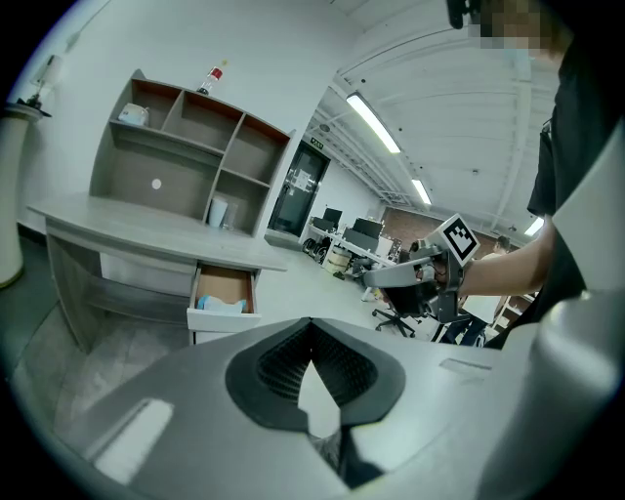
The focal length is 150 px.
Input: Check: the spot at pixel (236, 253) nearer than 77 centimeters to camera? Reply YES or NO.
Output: YES
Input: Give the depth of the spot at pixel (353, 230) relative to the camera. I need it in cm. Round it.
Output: 281 centimeters
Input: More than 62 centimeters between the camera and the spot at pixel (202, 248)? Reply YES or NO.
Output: NO
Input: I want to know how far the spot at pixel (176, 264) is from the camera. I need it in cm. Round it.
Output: 36 centimeters
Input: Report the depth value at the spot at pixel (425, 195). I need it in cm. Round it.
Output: 312 centimeters
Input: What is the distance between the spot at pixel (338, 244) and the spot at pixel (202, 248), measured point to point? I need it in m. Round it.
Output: 3.06 meters
